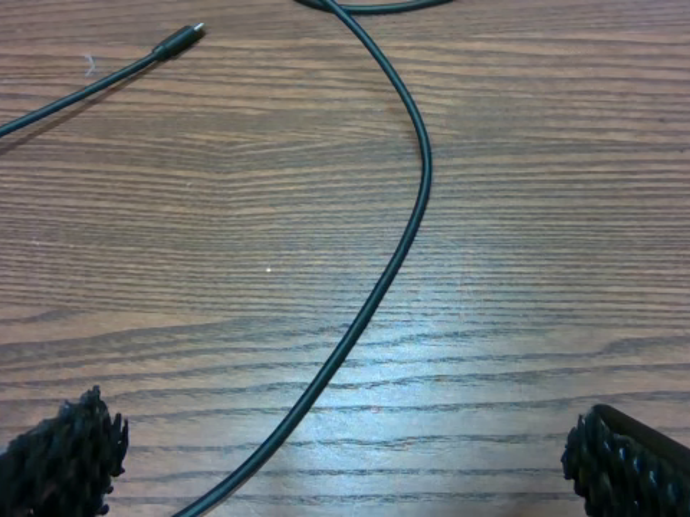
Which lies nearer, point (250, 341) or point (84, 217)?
point (250, 341)

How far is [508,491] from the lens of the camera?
158 millimetres

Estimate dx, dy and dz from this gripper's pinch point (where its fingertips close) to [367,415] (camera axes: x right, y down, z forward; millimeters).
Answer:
(6, 24, 79)

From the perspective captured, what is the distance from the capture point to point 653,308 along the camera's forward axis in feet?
0.585

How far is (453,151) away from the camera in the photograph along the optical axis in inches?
8.60

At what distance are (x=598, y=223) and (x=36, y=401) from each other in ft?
0.798

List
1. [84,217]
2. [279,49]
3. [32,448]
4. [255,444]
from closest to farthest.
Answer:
1. [32,448]
2. [255,444]
3. [84,217]
4. [279,49]

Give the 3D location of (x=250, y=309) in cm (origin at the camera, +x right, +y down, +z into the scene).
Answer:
(-3.9, 2.1, 19.6)

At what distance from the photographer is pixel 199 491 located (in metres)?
0.169

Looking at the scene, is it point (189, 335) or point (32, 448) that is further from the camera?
point (189, 335)

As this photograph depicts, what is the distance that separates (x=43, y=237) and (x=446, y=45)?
22.4cm

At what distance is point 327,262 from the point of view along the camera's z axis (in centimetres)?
20.1

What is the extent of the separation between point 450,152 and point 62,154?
19.7cm

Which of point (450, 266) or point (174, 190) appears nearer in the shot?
point (450, 266)

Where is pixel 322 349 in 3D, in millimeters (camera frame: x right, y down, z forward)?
(-9, 36, 186)

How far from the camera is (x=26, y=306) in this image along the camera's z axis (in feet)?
0.680

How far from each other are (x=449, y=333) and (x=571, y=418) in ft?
0.172

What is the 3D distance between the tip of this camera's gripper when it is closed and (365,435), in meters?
0.082

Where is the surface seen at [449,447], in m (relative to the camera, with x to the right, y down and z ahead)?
(0.037, 0.068, 0.166)

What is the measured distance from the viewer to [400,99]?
0.235 m

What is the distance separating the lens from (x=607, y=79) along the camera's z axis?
227 mm

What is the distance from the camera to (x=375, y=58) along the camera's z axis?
225 millimetres

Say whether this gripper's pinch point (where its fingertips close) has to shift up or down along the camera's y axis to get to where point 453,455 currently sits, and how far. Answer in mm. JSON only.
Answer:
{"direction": "down", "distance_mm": 36}

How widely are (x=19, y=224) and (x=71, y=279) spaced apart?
45 millimetres

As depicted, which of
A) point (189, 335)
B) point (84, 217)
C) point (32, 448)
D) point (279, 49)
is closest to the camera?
point (32, 448)

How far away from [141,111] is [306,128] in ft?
0.301

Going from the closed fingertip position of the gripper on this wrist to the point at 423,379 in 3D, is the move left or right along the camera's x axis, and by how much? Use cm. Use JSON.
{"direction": "right", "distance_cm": 2.8}
